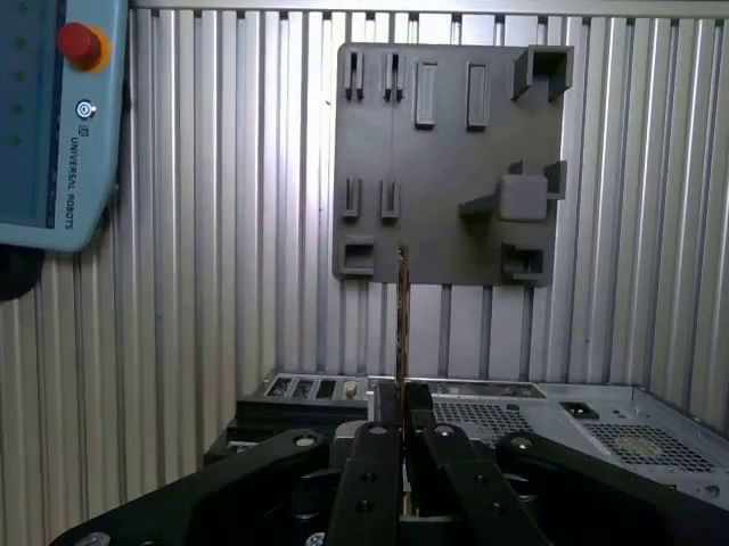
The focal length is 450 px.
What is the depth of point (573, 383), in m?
0.43
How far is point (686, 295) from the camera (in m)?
0.42
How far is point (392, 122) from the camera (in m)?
0.41
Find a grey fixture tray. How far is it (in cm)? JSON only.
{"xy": [449, 170], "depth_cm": 41.2}
